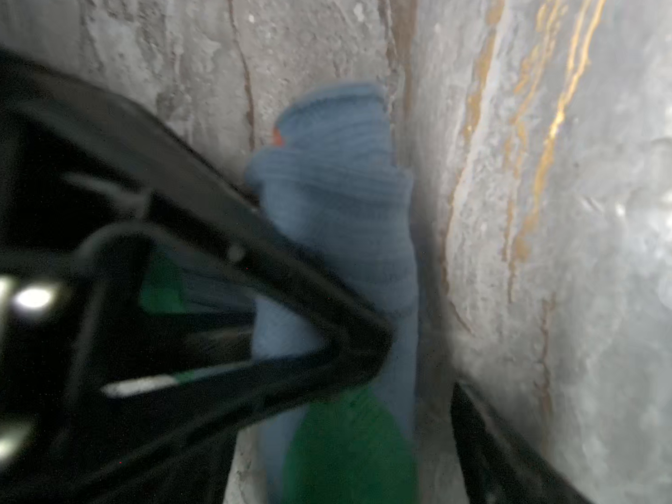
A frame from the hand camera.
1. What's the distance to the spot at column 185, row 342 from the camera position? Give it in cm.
around 8.5 cm
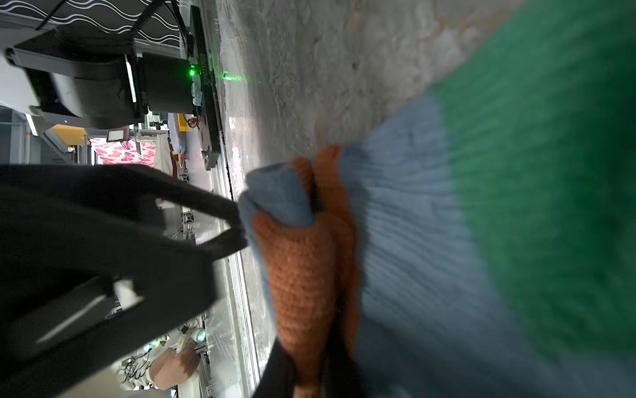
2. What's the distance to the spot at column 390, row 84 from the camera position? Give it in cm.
around 6.1 cm
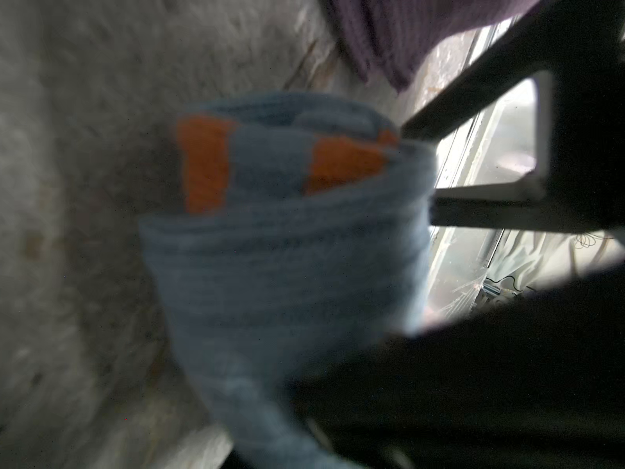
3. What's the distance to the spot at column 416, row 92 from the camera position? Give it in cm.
around 10.0 cm
